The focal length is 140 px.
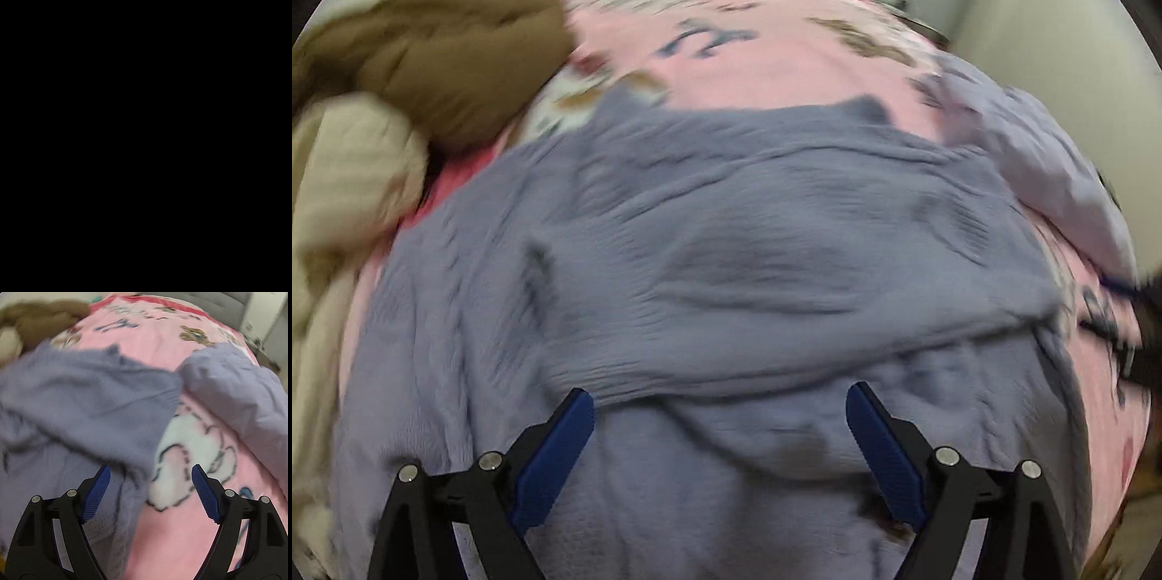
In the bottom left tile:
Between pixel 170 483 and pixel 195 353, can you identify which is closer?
pixel 170 483

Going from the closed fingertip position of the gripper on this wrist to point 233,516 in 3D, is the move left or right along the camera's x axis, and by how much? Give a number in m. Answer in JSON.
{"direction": "right", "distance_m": 0.033}

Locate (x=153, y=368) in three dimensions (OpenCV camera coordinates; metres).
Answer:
(0.018, -0.130, 0.241)

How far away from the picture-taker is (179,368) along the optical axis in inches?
10.40

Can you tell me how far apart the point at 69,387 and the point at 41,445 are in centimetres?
11.3

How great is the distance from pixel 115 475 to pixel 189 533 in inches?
5.60

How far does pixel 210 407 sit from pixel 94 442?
0.733ft

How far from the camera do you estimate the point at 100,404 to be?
0.21 m

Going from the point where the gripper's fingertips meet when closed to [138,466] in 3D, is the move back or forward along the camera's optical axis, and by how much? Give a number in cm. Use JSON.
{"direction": "forward", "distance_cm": 3.7}

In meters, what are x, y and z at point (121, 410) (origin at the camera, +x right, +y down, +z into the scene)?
(-0.036, -0.041, 0.211)

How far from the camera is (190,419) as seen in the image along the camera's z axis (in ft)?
0.80

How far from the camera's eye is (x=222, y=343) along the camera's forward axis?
301 millimetres

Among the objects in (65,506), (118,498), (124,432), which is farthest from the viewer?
(124,432)

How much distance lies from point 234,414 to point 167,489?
7.25 inches

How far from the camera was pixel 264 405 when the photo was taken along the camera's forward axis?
180 millimetres

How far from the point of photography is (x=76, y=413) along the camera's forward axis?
0.642 ft

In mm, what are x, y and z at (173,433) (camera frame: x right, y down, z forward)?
(50, -3, 226)

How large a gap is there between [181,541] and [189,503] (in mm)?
64

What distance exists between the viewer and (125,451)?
0.18 metres

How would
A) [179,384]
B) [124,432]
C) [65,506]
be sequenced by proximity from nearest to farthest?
[65,506]
[124,432]
[179,384]

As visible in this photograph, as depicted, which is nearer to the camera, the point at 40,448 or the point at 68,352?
the point at 40,448

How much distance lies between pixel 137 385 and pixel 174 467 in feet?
0.50

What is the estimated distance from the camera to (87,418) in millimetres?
196

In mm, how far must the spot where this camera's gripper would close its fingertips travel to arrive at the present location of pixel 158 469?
70

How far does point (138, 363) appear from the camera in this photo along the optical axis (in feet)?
0.89

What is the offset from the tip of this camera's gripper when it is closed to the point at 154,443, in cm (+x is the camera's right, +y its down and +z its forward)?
(0.6, -2.3, 5.3)

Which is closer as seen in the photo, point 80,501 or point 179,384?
point 80,501
